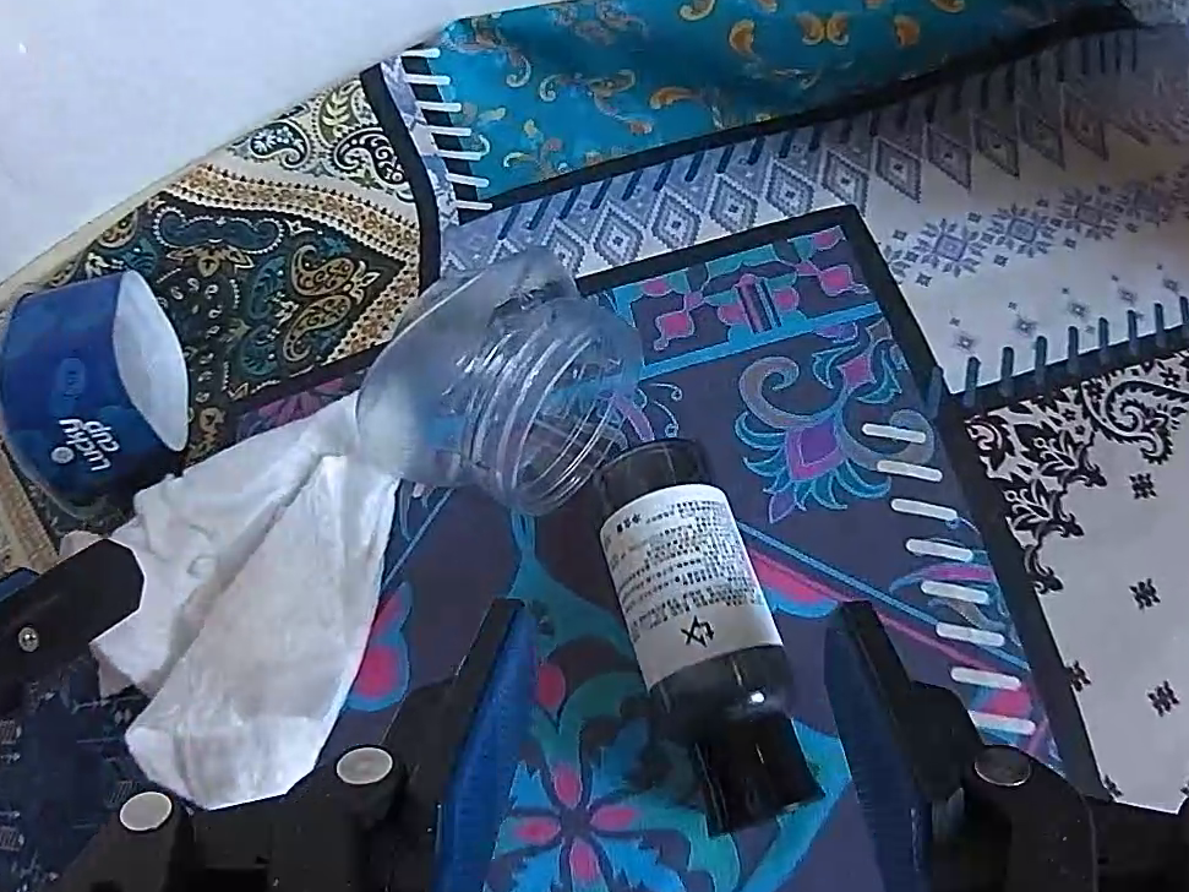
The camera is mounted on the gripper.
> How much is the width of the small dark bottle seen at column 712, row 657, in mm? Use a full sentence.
To fit around the small dark bottle seen at column 712, row 657, the fingers should spread 25 mm.
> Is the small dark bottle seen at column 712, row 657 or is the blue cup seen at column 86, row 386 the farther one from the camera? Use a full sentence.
Out of the small dark bottle seen at column 712, row 657 and the blue cup seen at column 86, row 386, the one further from the camera is the blue cup.
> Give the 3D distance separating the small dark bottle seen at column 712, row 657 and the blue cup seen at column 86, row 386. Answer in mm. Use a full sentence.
As the crow flies, the small dark bottle seen at column 712, row 657 to the blue cup seen at column 86, row 386 is 179 mm.
